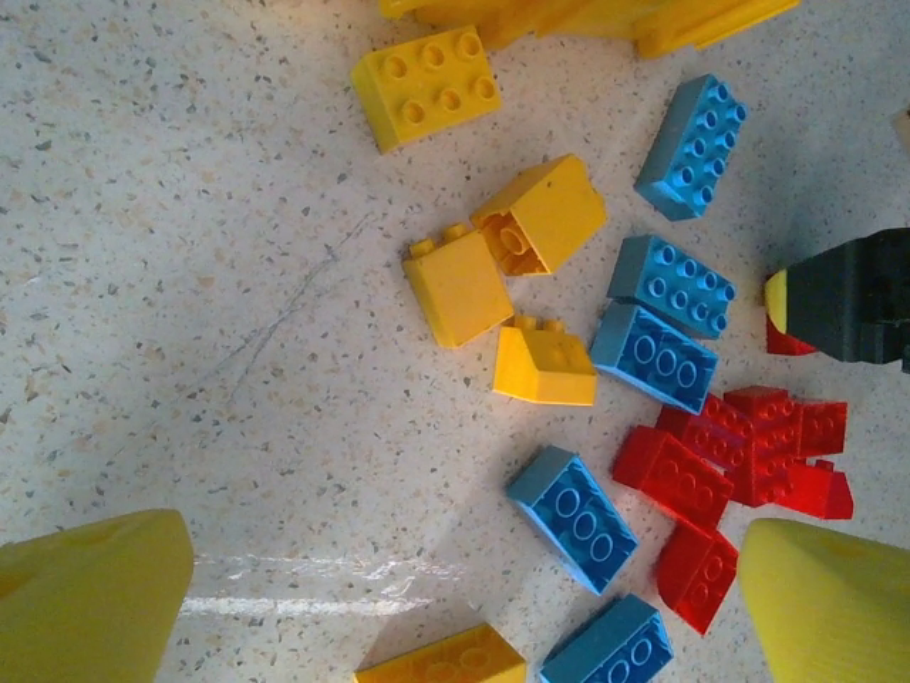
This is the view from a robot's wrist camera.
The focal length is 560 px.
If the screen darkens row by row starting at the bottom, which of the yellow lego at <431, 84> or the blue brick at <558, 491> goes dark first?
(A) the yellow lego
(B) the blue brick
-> (B)
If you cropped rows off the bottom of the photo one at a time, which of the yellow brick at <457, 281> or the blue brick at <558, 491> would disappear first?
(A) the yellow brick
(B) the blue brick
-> (B)
